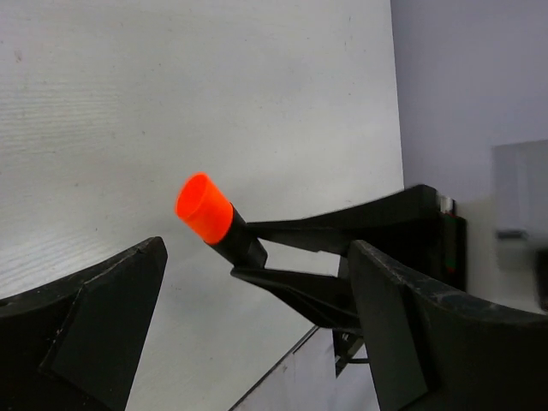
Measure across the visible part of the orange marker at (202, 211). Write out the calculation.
Real span: about 2.5 cm
Opposite edges: (189, 225), (221, 193)
Span in pixels = sqrt((221 - 189)^2 + (225 - 193)^2) = 45 px
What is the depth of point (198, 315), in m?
0.316
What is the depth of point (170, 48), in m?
0.277
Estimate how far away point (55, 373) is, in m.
0.075
